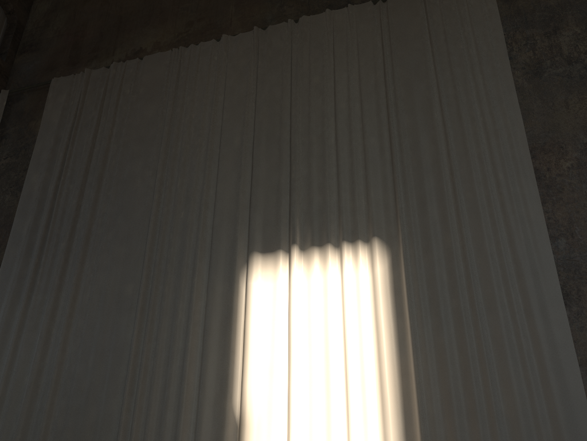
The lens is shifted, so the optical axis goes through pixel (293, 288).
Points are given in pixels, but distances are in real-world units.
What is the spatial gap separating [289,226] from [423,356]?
2.45 metres

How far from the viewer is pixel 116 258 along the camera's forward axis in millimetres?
7217

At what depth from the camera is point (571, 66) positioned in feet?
21.7

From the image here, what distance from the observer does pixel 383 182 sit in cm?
653

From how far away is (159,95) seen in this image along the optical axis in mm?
8377

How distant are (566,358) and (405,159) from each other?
10.1 ft

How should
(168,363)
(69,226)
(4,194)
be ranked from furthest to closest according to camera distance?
1. (4,194)
2. (69,226)
3. (168,363)

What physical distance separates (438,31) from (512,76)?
4.28 ft

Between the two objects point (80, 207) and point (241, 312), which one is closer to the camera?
point (241, 312)

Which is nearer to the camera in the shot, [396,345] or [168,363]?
[396,345]

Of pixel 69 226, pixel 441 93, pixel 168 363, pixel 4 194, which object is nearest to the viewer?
pixel 168 363

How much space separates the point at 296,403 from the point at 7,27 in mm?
10252

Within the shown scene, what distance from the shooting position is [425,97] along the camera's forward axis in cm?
686

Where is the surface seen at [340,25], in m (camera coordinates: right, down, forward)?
(0.74, -4.10, 7.86)

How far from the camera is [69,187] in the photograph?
8107 mm

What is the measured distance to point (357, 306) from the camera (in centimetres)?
594

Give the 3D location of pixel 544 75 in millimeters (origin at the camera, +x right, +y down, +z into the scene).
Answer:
(3325, -2822, 6679)

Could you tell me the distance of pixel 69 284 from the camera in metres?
7.33

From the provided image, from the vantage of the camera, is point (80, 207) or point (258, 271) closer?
point (258, 271)

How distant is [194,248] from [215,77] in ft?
10.1

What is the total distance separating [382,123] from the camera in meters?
6.89

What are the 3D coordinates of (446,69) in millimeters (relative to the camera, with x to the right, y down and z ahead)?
(2115, -3035, 6975)

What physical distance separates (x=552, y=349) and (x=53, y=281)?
21.6 feet
